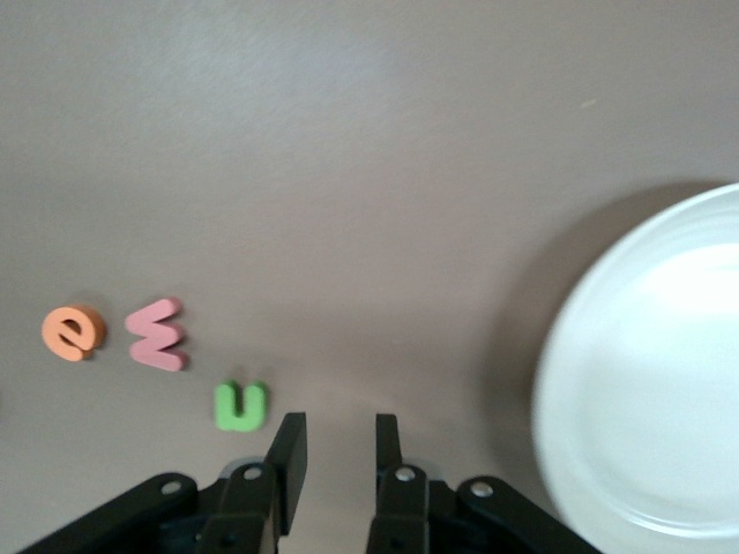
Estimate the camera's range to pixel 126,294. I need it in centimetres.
22

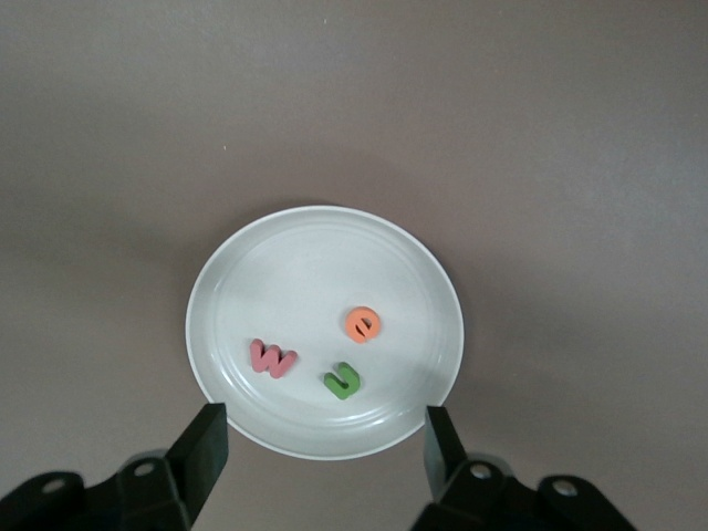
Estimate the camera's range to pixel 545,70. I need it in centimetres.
28

